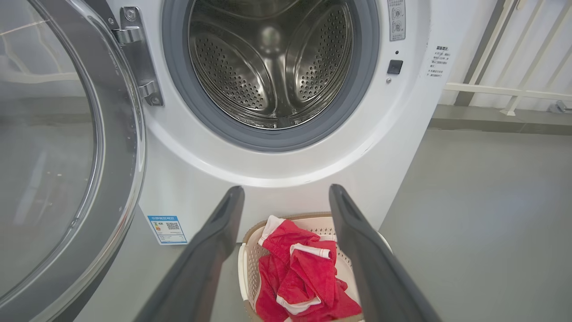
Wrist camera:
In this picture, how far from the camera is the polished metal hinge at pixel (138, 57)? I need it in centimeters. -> Approx. 30.9 centimeters.
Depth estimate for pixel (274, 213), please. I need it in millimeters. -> Approx. 511 millimeters.
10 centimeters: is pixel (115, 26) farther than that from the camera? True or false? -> True.
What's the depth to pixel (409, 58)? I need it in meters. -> Approx. 0.347 meters.
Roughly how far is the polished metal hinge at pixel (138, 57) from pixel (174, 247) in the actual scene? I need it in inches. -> Approx. 15.9 inches.
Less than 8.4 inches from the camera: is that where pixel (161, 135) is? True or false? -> False.
